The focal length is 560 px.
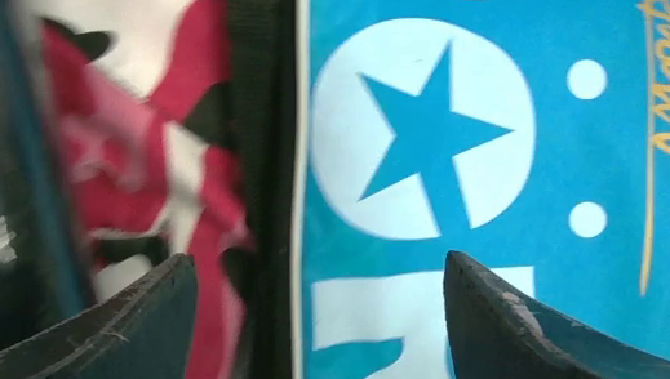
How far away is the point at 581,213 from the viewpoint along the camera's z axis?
248mm

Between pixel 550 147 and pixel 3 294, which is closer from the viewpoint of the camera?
pixel 3 294

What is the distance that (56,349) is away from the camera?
83mm

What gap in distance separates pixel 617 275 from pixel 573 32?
10.9 centimetres

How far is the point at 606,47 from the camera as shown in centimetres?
24.9

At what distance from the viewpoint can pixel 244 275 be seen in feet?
0.744

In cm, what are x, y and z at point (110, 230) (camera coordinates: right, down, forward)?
(-8.5, 1.5, 20.9)

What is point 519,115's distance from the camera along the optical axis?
9.64 inches

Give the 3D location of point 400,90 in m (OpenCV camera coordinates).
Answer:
(0.026, -0.040, 0.227)

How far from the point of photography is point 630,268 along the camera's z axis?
0.248m

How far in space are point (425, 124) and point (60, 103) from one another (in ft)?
0.462

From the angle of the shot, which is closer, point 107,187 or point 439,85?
point 107,187

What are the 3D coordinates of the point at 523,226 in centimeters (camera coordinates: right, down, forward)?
(8.3, 1.6, 24.6)

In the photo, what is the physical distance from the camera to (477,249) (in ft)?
0.799

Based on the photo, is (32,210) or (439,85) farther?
(439,85)

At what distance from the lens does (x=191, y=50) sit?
0.208 m

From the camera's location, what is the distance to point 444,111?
236 mm

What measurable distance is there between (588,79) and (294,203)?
0.466ft

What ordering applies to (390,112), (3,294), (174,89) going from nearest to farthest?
(3,294)
(174,89)
(390,112)

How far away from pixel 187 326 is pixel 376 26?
138 mm

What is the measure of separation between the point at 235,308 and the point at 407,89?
0.372 feet

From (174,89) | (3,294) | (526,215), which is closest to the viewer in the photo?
(3,294)
